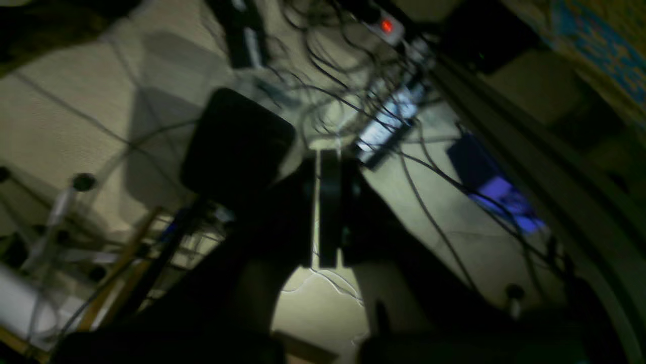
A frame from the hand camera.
Of point [187, 67] and point [142, 171], the one sitting further away is point [142, 171].
The estimated depth of point [343, 58] from the camera is 69 cm.
Point [104, 194] is at a depth of 106 cm.
In this image, the depth of point [144, 176] is roughly 99 cm.
